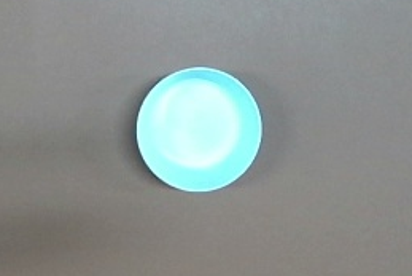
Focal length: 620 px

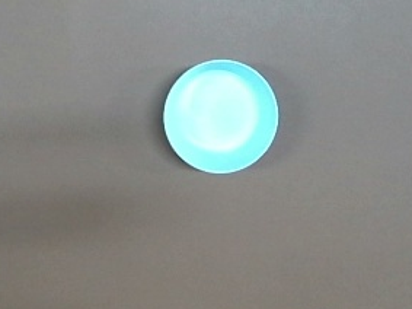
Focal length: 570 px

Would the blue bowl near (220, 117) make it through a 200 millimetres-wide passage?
Yep.
